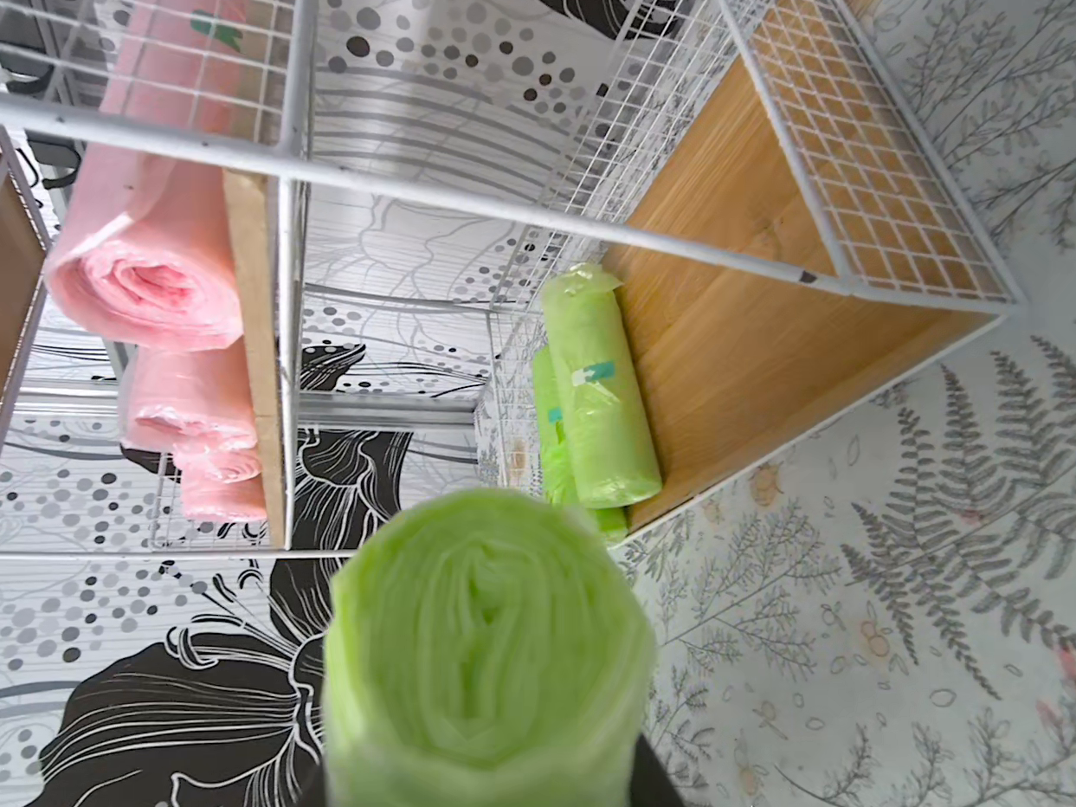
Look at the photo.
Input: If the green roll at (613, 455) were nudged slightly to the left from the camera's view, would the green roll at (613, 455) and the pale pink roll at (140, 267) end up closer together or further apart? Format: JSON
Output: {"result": "closer together"}
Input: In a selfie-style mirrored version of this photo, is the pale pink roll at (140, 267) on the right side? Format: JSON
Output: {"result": "yes"}
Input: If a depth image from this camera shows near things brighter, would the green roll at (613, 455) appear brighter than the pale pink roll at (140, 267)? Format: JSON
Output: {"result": "no"}
